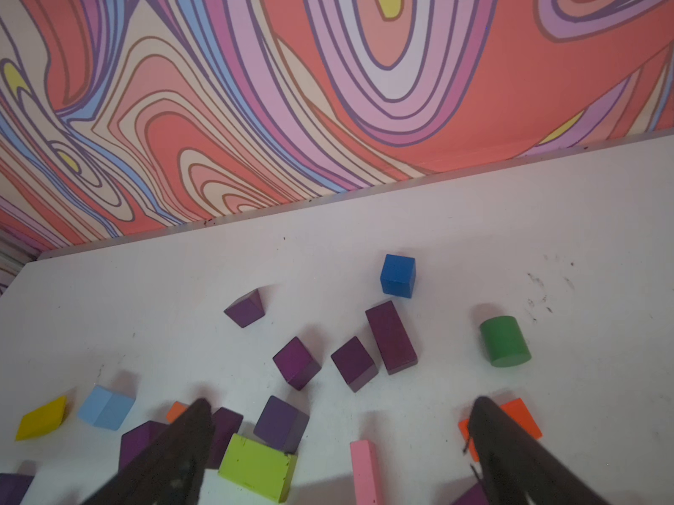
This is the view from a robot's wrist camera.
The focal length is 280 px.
Prompt: Say how far the tool tip is from the pink slab at x=363, y=469. Measure in inches. Just the number.
Response: 5.8

Prompt: For the fingers to point straight at the lime block at x=256, y=465, how much horizontal and vertical travel is needed, in inches? Just the number. Count right and down as positive.
Response: (-2.8, 6.6)

Prompt: Project the fingertip-to-lime block at x=256, y=465 vector onto the approach axis: how long is it, in inches? Just the number.
Response: 3.0

